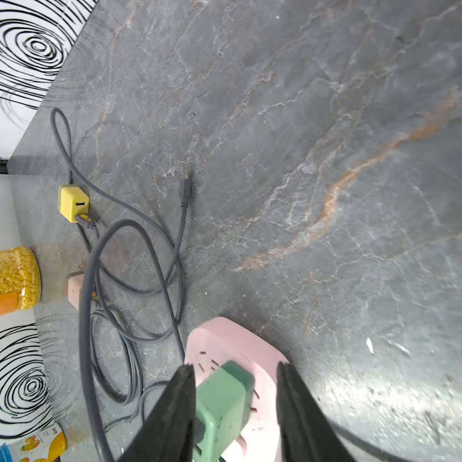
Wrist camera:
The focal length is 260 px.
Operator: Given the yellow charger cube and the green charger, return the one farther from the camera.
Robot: the yellow charger cube
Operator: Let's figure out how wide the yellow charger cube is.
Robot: 44 mm
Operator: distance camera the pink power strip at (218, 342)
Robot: 204 mm
